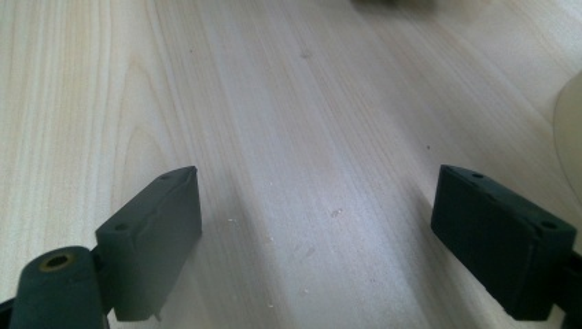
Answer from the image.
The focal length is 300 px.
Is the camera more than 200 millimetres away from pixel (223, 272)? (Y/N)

N.

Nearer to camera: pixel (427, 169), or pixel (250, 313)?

Pixel (250, 313).

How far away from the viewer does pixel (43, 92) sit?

~133 millimetres.

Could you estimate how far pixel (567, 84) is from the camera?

~132 millimetres.

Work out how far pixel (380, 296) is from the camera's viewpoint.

~92 millimetres.

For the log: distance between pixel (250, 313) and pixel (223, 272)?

~15 millimetres.

